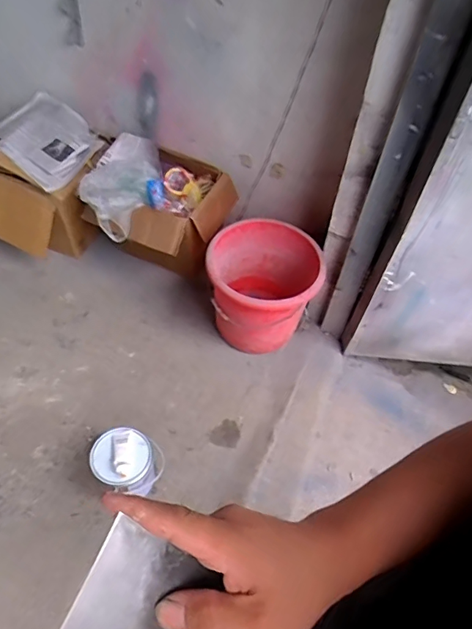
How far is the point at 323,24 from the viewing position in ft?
3.728

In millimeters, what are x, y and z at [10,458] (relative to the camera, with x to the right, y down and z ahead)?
(-676, 432, 1394)

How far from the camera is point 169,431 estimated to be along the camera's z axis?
1467 millimetres

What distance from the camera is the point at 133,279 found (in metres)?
1.854

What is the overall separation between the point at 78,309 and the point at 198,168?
70.1cm

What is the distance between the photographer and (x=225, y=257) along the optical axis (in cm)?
168.2

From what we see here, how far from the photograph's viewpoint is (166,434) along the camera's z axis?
1457 millimetres

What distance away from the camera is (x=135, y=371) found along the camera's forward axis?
1.577 m

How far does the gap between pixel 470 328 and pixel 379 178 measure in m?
0.682

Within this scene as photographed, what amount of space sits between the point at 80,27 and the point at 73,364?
117.6 cm

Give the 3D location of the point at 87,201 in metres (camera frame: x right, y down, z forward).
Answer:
(-0.500, -0.381, 1.589)

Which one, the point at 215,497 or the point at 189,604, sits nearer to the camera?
the point at 189,604

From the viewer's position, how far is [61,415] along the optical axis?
1.483m

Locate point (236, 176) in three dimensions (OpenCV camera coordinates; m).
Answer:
(0.002, -0.526, 1.790)

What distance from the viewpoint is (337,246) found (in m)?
1.488

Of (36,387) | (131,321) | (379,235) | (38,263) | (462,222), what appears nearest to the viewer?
(462,222)

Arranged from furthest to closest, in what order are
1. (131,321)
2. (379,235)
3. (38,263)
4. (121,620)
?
(38,263) → (131,321) → (379,235) → (121,620)

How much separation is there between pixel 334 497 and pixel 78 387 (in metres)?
0.890

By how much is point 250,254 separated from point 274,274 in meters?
0.129

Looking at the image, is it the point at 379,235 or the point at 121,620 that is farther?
the point at 379,235

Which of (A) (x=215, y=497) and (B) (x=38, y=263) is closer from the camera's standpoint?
(A) (x=215, y=497)

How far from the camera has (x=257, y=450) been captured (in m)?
1.413

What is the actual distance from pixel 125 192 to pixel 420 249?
0.977m
